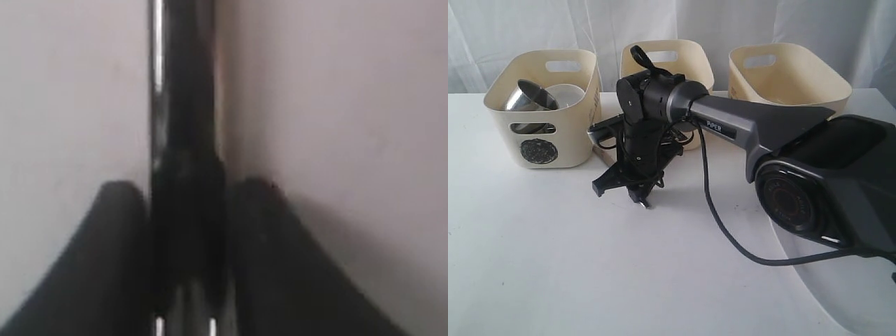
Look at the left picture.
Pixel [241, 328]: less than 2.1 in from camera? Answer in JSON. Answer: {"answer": false}
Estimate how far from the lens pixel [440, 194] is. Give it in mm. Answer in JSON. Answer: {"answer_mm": 126}
